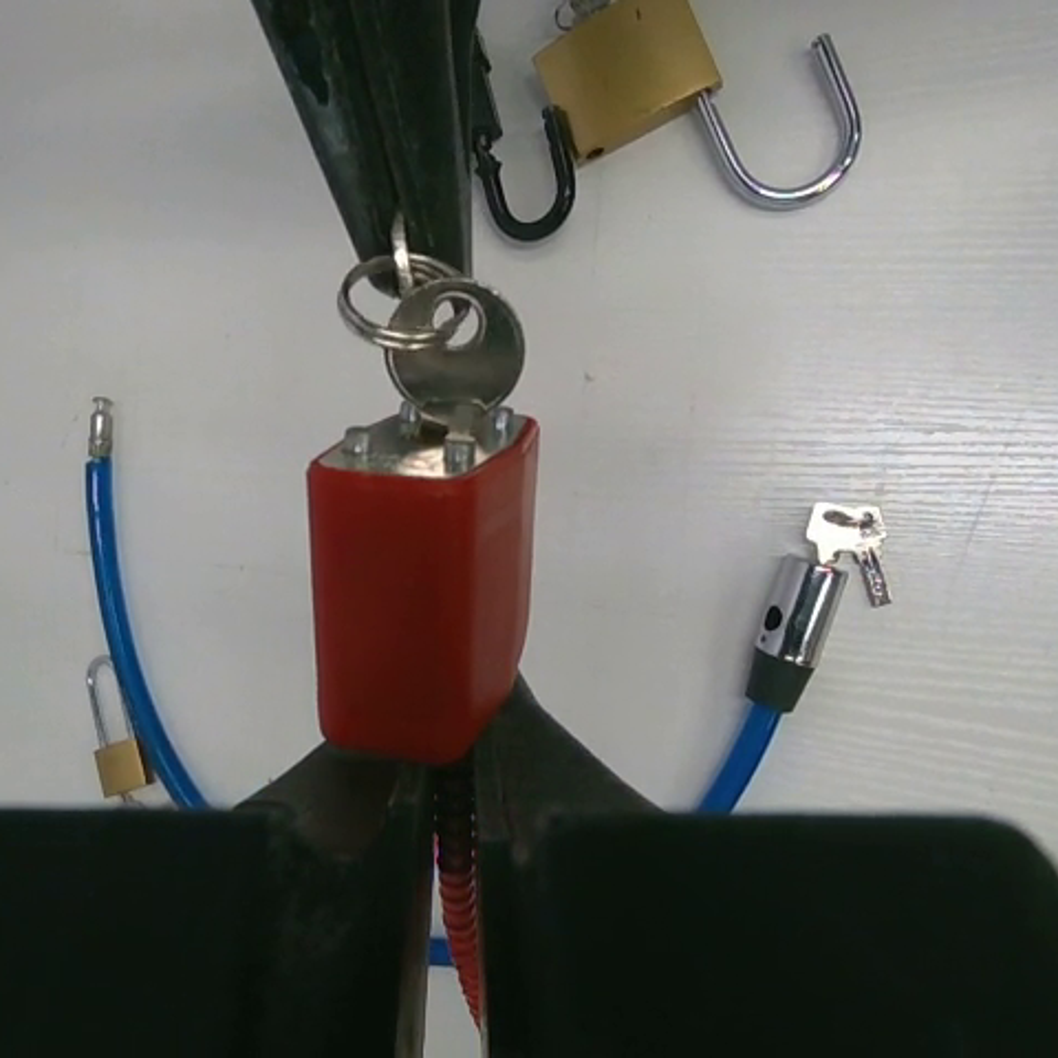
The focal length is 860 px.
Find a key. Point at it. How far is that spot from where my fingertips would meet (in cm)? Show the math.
Where the fingertips would meet: pixel (451, 649), depth ≈ 14.9 cm
Key: pixel (472, 373), depth ≈ 9.2 cm
Ahead = object depth - fingertip depth = 9.2 - 14.9 = -5.7 cm
Right of the fingertips ≈ 0.4 cm
Down from the fingertips ≈ -3.7 cm
Total distance = √(ahead² + right² + down²) = √((-5.7)² + 0.4² + (-3.7)²) = 6.8 cm
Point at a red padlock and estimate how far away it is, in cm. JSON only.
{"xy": [422, 519], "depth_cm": 8.0}
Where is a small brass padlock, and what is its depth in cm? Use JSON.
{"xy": [124, 772], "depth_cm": 44.4}
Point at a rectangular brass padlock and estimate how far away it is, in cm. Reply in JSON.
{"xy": [629, 67], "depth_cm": 35.6}
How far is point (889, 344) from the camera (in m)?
0.341
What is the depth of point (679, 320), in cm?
36.6
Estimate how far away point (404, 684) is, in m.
0.087
